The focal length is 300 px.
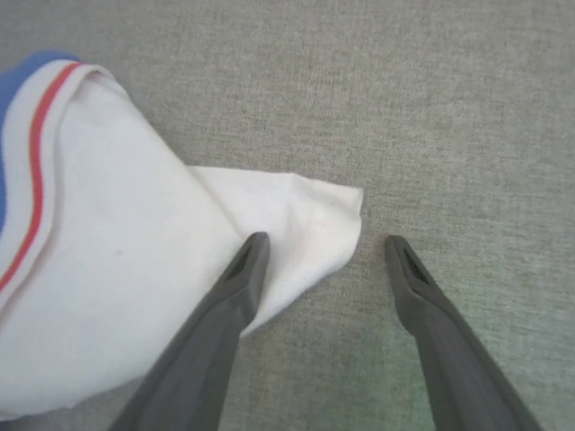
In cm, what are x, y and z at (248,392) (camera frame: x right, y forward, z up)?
(-1.3, 10.4, -6.1)

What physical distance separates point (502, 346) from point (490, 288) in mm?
18

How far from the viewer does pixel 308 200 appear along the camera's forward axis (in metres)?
0.104

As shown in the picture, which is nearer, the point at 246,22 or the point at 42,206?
the point at 42,206

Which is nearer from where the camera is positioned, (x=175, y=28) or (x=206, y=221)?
(x=206, y=221)

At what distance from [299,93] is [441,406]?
0.109 meters

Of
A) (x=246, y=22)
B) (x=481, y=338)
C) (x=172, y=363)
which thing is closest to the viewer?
(x=172, y=363)

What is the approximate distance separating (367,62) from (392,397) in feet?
0.397

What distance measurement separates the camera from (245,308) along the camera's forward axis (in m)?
0.084

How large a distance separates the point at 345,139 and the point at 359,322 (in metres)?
0.065

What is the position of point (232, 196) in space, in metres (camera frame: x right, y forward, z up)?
(-0.019, 0.110, 0.007)

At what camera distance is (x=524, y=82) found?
99 millimetres

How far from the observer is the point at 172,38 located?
132 millimetres

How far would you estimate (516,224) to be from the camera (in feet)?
0.300

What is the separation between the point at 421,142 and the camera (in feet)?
0.336

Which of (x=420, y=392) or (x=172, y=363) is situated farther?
(x=420, y=392)

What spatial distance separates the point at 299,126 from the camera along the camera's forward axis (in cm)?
11.3

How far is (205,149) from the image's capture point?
0.390ft

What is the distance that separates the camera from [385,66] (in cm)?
11.1

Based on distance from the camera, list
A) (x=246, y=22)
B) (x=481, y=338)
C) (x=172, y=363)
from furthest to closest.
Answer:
(x=246, y=22) > (x=481, y=338) > (x=172, y=363)

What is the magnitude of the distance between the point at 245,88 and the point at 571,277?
0.134 metres

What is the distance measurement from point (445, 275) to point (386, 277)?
0.019 m

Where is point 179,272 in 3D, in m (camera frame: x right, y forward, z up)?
(-0.036, 0.103, -0.019)
